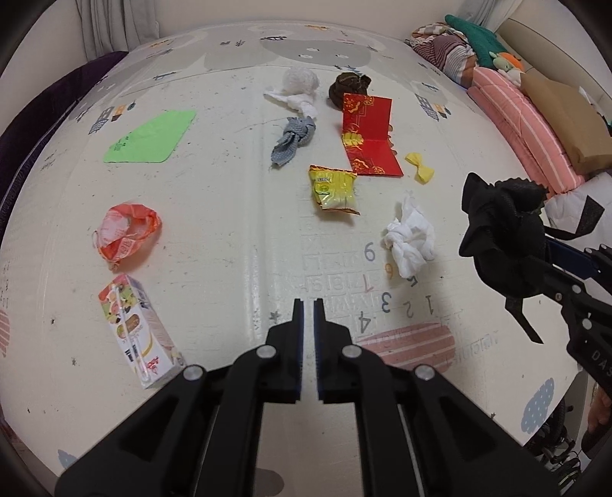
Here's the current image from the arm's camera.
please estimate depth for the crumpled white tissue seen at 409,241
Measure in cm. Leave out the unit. 29.1
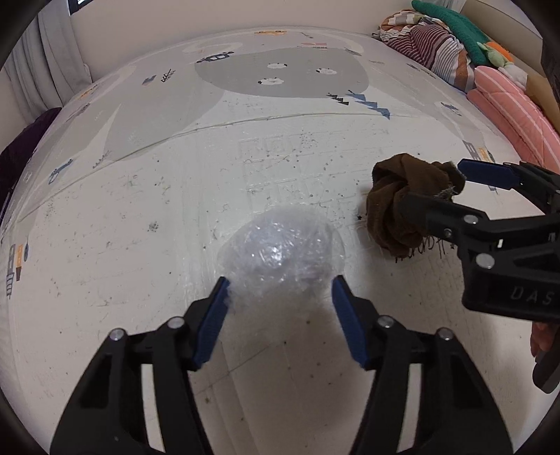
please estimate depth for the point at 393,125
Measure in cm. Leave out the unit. 23.5
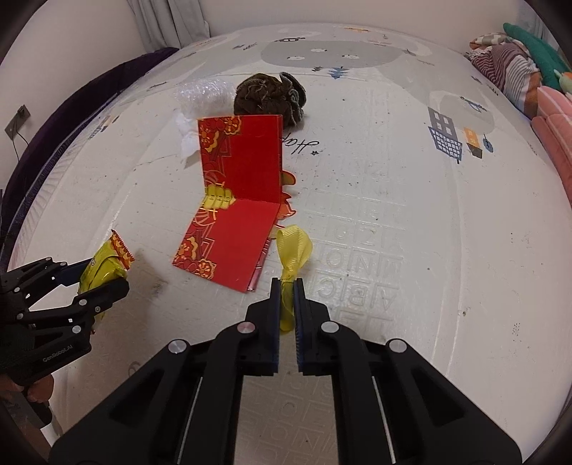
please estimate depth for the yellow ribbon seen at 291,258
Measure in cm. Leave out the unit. 12.8
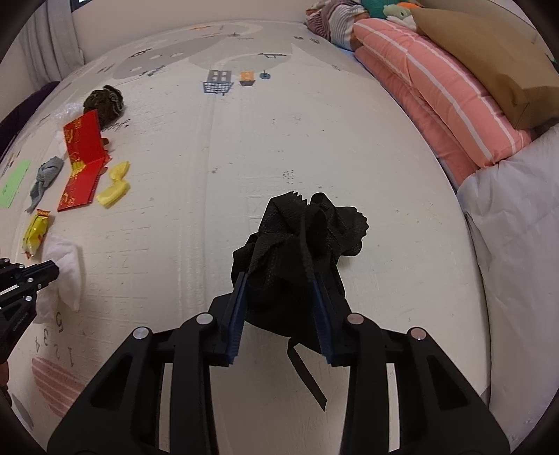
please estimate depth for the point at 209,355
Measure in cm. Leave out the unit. 6.6
